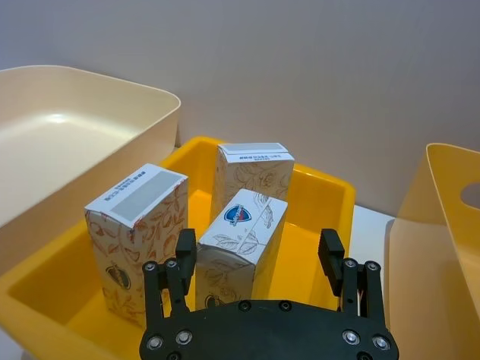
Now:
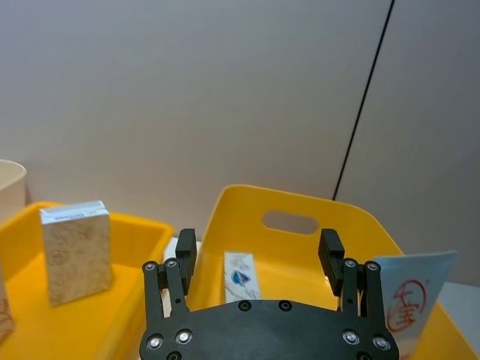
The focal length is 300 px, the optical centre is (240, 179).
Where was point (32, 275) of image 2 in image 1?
[192, 215]
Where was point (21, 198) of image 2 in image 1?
[175, 131]
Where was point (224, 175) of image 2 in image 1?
[414, 128]
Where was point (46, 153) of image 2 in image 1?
[201, 84]
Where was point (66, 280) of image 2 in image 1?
hidden
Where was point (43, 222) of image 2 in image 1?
[228, 160]
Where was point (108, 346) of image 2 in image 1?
hidden
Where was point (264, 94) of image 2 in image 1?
out of view
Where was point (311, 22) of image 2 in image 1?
out of view
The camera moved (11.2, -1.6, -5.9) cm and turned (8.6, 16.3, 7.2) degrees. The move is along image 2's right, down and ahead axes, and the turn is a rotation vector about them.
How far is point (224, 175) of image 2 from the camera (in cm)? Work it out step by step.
Match in image 1: (414, 128)
Lens distortion: small
Without the rotation = (414, 128) rotated by (-8.6, -16.3, -7.2) degrees = (308, 163)
Parallax in x = 308 − 224 = 84 px
Pixels from centre = 308 − 240 = 68 px
Depth = (focal length × move right − pixels from centre × move ahead) ÷ parallax = (300 × 11.2 − 68 × (-5.9)) ÷ 84 = (3360 − (-401.2)) ÷ 84 = 3761.2 ÷ 84 = 44.8 cm
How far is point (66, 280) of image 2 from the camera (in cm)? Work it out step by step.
Match in image 1: hidden, so can't triangulate
Depth by eye ≈ 31.0 cm
